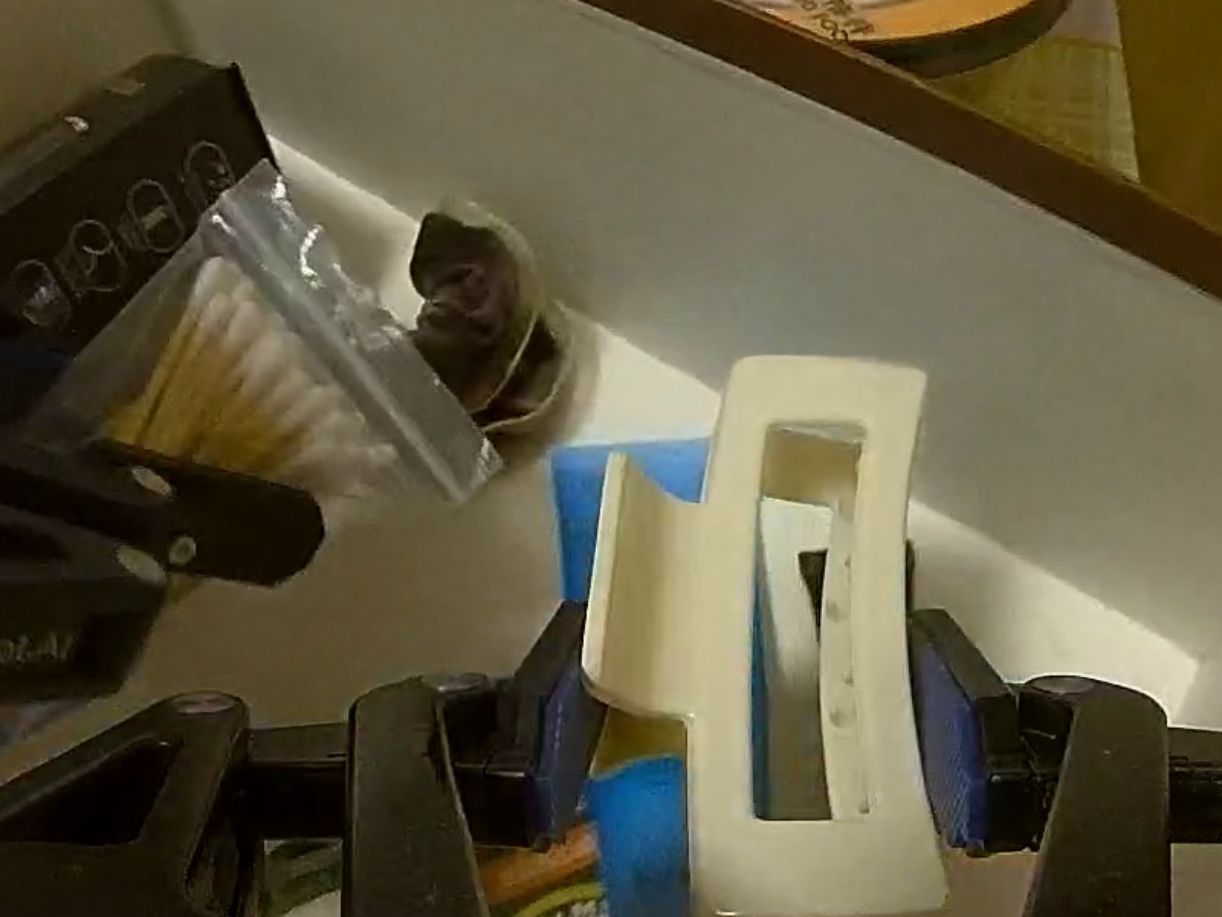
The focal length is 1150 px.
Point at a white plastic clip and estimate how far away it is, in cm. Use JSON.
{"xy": [819, 431], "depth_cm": 15.6}
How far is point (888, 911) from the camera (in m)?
0.113
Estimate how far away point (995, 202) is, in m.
0.174
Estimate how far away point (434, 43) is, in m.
0.229
